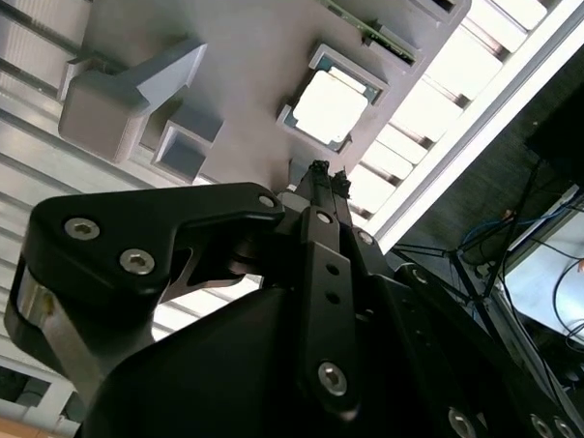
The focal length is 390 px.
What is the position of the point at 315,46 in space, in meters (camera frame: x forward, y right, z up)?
(0.264, 0.016, 0.119)

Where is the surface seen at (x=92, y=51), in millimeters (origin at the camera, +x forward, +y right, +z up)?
(269, -142, 119)

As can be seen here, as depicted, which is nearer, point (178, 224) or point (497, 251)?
point (178, 224)

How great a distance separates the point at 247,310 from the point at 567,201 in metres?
1.170

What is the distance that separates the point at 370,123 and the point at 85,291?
0.258 metres

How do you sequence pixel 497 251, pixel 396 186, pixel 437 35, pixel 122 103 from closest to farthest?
1. pixel 122 103
2. pixel 437 35
3. pixel 396 186
4. pixel 497 251

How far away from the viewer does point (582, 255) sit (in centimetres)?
124.6

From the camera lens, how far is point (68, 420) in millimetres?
849

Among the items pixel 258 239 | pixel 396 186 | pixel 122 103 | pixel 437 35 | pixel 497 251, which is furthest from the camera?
pixel 497 251

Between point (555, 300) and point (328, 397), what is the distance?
1.620m

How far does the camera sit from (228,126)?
0.296 m

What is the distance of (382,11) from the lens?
0.822 feet

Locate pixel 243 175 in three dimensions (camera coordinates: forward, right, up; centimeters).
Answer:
(31.9, -4.0, 3.6)

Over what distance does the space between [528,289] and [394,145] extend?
1300 mm

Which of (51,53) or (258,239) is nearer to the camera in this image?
(258,239)

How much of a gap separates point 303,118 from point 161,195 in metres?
0.198

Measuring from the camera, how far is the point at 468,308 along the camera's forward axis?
1085 mm

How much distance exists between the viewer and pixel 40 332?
8.1 centimetres

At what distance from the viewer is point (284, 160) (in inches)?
12.23

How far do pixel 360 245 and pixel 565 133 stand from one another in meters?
1.237

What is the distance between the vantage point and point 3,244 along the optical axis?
371mm

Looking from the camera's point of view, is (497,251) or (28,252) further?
(497,251)

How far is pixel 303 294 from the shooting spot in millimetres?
82
